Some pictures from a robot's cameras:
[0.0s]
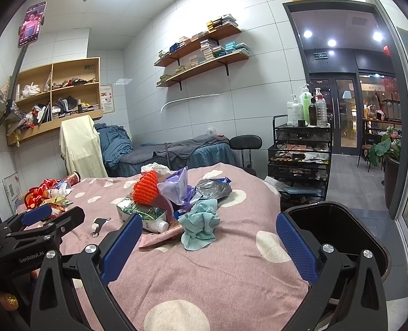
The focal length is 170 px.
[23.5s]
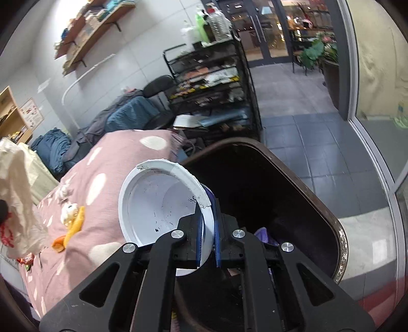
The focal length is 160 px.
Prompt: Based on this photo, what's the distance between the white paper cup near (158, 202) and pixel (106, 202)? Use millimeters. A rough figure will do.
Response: 140

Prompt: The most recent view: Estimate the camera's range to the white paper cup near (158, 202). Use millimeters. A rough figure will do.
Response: 140

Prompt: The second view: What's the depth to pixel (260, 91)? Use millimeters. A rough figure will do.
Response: 2098

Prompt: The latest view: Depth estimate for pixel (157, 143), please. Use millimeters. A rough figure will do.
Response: 376

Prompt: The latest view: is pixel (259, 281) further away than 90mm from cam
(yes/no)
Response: no

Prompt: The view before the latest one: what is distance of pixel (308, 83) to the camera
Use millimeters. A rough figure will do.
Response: 1004

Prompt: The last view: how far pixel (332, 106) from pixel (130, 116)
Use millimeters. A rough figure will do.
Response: 2090

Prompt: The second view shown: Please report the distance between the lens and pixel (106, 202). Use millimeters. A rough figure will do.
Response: 212

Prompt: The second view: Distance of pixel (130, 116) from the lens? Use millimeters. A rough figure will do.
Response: 1024

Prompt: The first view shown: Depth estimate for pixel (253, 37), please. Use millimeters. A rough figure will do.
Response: 1131

